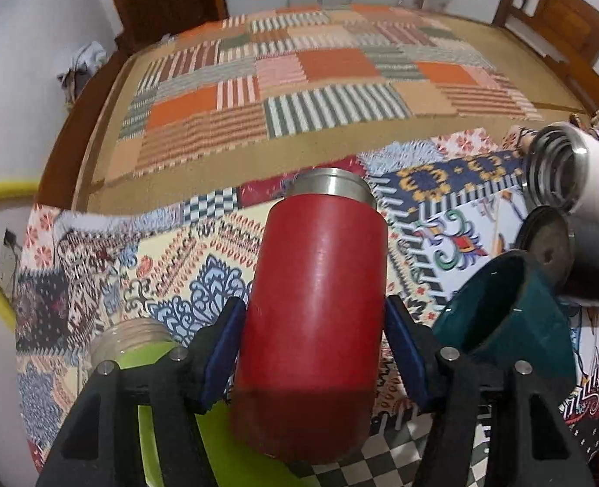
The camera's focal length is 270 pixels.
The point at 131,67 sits 667 mm from the camera.
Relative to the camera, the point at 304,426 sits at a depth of 76 mm.
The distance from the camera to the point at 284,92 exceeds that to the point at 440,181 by 321 mm.
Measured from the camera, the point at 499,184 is 177 mm away.
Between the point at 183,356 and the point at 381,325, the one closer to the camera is the point at 183,356.
